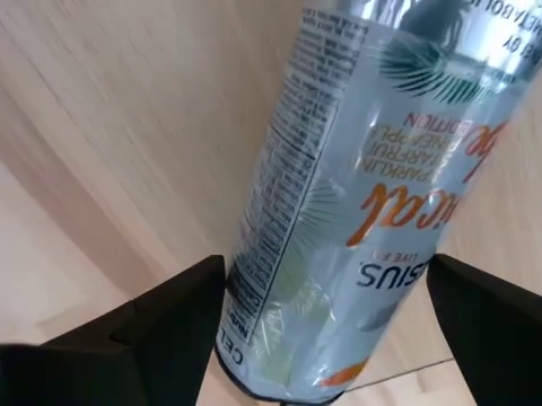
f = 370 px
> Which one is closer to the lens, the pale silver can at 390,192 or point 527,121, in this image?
The pale silver can at 390,192.
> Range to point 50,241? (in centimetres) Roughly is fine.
Around 21cm.
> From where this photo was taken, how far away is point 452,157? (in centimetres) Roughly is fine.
Around 8cm.
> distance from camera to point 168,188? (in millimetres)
Around 191mm.
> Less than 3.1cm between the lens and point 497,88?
No.
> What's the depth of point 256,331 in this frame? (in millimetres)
Around 98mm.
